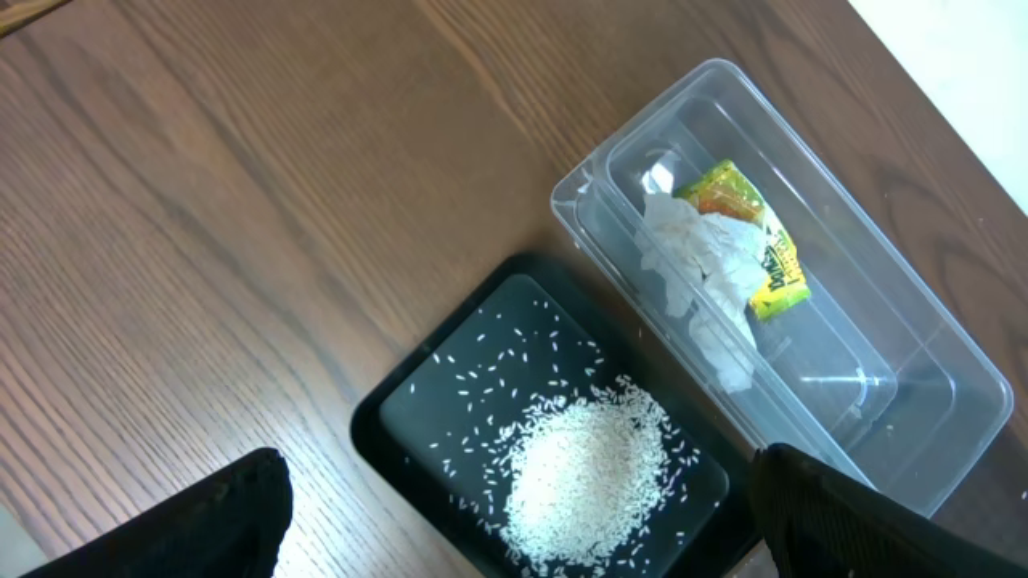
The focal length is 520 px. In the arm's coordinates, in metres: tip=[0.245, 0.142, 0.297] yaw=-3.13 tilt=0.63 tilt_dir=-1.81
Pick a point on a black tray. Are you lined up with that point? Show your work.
Black tray: at (412, 416)
Going straight down, the gripper lands at: (442, 394)
Error right in the picture ≈ -0.022 m
Error up in the picture ≈ -0.016 m
Picture right, in the arm's axes = (cos(yaw), sin(yaw)) = (cos(-3.13), sin(-3.13)) = (-1.000, -0.012)
Picture up, in the arm's axes = (-sin(yaw), cos(yaw)) = (0.012, -1.000)
Move = error right × picture right + error up × picture up = -0.022 × (-1.000, -0.012) + (-0.016) × (0.012, -1.000) = (0.022, 0.016) m
Target = tip + move = (0.245, 0.142) + (0.022, 0.016) = (0.267, 0.158) m
Length of the move = √(0.022² + 0.016²) = 0.027 m
Lined up (within 0.02 m)? 0.027 ≥ 0.02, so no
